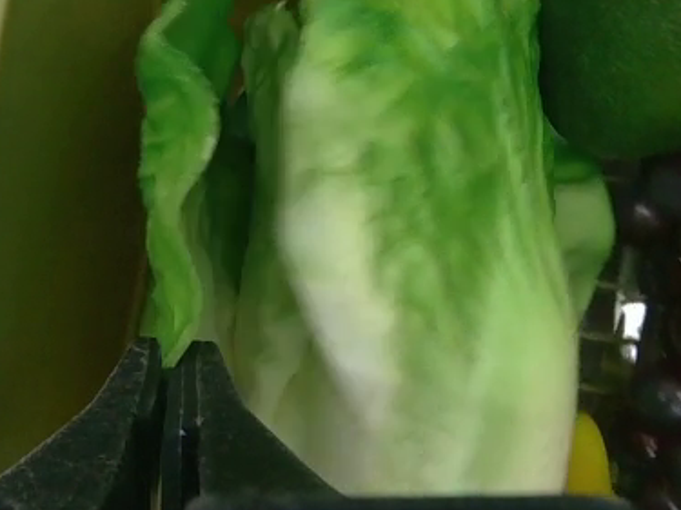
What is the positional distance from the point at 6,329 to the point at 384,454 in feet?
0.249

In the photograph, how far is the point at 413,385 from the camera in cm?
15.7

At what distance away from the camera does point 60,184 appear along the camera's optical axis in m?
0.144

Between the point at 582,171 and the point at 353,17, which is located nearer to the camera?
the point at 353,17

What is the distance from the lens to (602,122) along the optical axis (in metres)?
0.199

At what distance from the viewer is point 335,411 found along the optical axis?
0.521 ft

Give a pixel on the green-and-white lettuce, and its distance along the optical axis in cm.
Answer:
(398, 233), 15.9 cm

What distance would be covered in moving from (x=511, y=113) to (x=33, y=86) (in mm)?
99

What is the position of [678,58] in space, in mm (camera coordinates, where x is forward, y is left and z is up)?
(174, -68, 40)

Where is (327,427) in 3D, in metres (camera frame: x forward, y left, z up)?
(0.160, 0.003, -0.035)

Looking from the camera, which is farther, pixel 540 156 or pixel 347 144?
pixel 540 156

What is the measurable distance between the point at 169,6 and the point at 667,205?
14.1cm

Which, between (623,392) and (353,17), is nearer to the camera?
(353,17)

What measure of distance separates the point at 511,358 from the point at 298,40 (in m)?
0.079

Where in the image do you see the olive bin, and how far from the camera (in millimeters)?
[0,178], 125 millimeters

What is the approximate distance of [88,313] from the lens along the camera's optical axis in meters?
0.164

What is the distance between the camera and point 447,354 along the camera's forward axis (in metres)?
0.158

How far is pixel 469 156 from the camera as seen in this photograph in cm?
16.7

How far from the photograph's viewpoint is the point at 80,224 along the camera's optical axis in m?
0.154
